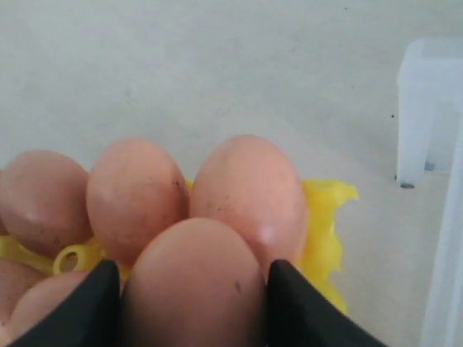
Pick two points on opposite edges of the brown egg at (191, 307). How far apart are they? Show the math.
Actual size ≈ 3.8 cm
Edges: (121, 307), (264, 307)
Apparent size = 264 − 121 = 143 px
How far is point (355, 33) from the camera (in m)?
0.243
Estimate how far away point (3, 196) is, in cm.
17.7
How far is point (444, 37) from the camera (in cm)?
21.9
